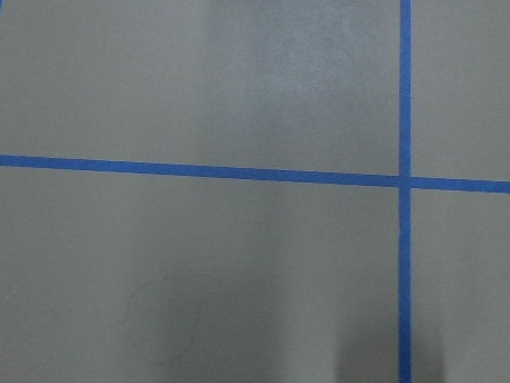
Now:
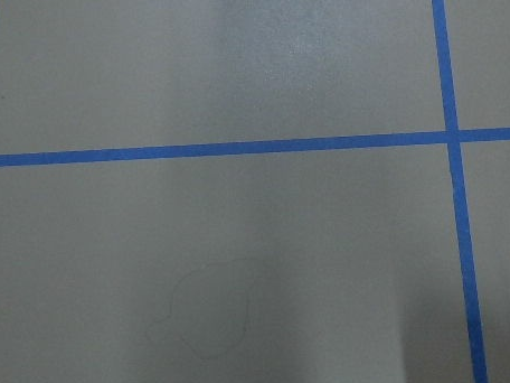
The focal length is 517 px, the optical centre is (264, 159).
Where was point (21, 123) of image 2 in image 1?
[9, 127]
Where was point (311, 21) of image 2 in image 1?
[287, 61]
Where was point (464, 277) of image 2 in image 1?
[400, 313]
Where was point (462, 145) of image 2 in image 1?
[412, 190]
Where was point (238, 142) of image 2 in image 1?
[207, 166]
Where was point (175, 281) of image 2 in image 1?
[133, 289]
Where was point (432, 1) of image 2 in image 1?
[400, 54]
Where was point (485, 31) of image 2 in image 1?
[446, 87]
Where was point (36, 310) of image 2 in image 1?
[2, 303]
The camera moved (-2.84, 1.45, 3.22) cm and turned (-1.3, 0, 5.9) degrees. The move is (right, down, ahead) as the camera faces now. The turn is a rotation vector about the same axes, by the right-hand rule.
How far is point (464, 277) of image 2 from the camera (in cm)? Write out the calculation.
In image 1: (400, 313)
Lens distortion: small
Corrected for the turn = (400, 313) rotated by (1.3, 0, -5.9) degrees = (414, 286)
Disparity in x = 414 - 464 = -50 px
Pixels from centre = 414 - 264 = 150 px
Depth = (focal length * move right - pixels from centre * move ahead) / disparity = (517 * (-2.84) - 150 * 3.22) / (-50) = (-1468.28 - 483) / (-50) = -1951.28 / (-50) = 39.0 cm
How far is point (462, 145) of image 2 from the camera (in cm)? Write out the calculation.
In image 1: (412, 190)
Lens distortion: small
Corrected for the turn = (412, 190) rotated by (1.3, 0, -5.9) degrees = (414, 163)
Disparity in x = 414 - 462 = -48 px
Pixels from centre = 414 - 264 = 150 px
Depth = (focal length * move right - pixels from centre * move ahead) / disparity = (517 * (-2.84) - 150 * 3.22) / (-48) = (-1468.28 - 483) / (-48) = -1951.28 / (-48) = 40.7 cm
